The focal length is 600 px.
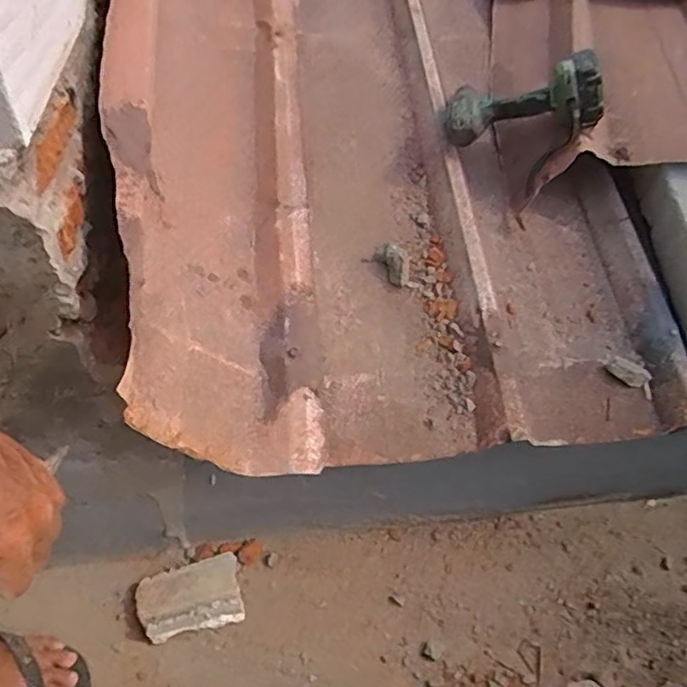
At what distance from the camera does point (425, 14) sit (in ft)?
3.766

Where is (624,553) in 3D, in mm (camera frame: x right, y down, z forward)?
(424, 318, 903)

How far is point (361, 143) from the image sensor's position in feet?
3.205

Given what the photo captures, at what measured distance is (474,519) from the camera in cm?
91.8

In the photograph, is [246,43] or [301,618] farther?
[246,43]

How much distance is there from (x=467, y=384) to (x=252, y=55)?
27.38 inches

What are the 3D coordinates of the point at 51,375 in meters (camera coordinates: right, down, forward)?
(-0.306, 0.033, 0.626)

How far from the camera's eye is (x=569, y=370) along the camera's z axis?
0.789 meters

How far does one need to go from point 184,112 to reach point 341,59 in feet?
1.053

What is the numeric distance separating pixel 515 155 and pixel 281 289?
1.514ft

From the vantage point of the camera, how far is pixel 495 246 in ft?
2.906

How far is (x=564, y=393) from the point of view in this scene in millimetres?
775

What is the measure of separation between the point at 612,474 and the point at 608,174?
1.474 ft

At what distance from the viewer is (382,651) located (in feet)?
2.565

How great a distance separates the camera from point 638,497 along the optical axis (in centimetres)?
94.4

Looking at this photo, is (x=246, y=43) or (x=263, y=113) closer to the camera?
(x=263, y=113)

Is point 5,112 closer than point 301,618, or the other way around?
point 5,112

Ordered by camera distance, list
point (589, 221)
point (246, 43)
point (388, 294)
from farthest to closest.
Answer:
point (246, 43) → point (589, 221) → point (388, 294)

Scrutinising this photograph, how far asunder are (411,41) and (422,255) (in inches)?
19.30

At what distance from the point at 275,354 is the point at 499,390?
276 mm

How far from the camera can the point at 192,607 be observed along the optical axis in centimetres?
75.8

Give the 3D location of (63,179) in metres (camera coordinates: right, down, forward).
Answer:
(-0.275, -0.160, 0.586)

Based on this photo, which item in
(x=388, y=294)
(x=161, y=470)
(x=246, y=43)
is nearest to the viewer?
(x=161, y=470)
